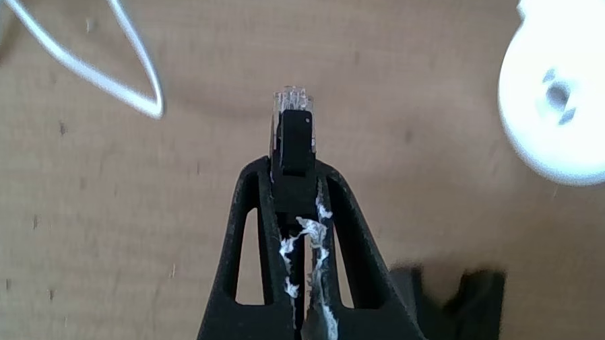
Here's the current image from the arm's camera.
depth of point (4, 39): 15.2 cm.
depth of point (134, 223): 14.2 cm.
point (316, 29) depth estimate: 17.4 cm.
